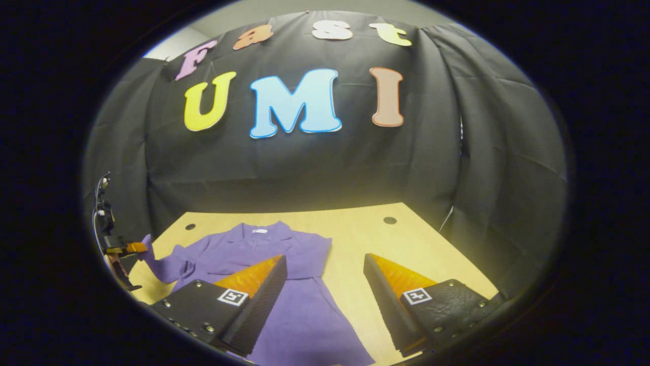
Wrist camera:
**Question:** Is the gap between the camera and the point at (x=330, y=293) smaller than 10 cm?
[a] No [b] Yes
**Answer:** [a]

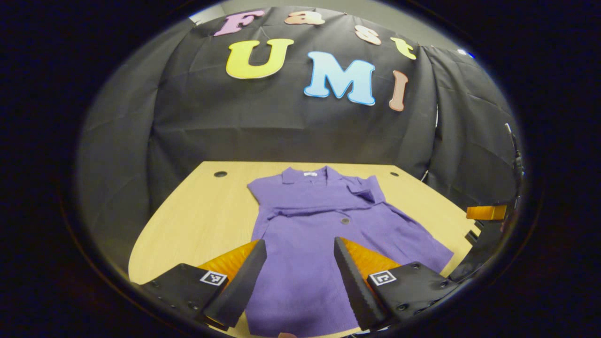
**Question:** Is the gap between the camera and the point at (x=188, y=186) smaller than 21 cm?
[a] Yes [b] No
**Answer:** [b]

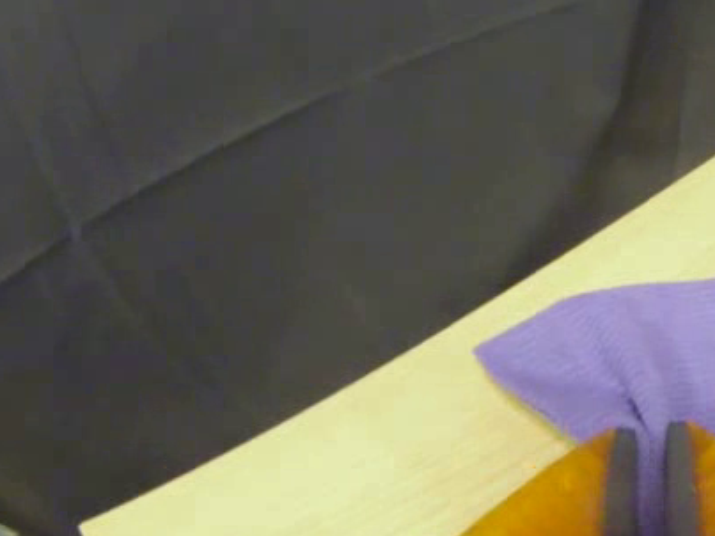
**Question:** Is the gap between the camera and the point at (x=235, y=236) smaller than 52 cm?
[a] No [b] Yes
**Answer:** [a]

